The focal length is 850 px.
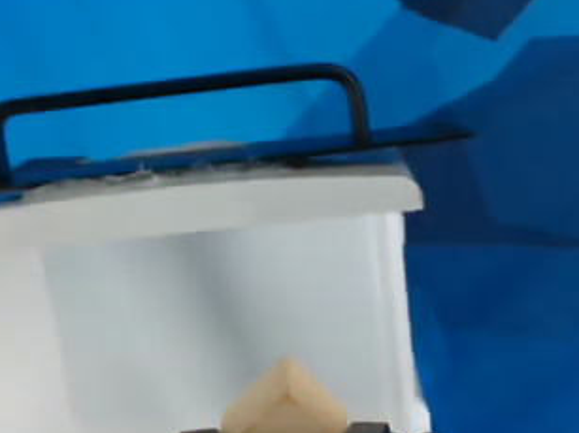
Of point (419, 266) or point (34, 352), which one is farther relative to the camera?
point (419, 266)

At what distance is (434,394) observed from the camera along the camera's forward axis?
0.481m

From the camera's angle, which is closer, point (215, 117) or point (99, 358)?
point (99, 358)

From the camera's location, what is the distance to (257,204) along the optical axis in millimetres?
266

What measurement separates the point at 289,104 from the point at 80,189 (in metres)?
0.187

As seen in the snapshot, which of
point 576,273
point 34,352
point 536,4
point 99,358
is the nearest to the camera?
point 34,352

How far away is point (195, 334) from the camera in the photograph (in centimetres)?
36.4

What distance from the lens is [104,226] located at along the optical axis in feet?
0.889

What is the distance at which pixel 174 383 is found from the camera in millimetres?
370

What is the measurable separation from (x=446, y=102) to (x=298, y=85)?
76 mm

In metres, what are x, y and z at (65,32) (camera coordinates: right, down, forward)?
(-0.115, -0.095, 0.440)

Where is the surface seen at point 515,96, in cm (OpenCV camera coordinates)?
(11.6, -6.1, 43.7)

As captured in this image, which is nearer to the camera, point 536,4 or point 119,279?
point 119,279

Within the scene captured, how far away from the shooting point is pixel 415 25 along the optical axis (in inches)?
16.95

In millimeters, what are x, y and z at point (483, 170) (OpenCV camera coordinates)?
(102, -24, 447)

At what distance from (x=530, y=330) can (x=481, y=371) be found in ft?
0.118

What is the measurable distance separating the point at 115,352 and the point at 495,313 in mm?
212

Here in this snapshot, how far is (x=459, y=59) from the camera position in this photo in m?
0.433

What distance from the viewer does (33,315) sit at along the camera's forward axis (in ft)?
1.134

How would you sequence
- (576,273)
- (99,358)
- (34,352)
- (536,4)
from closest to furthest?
(34,352) < (99,358) < (536,4) < (576,273)

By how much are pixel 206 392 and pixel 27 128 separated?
7.12 inches

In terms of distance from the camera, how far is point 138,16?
1.431ft

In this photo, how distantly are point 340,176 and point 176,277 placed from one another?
120 mm
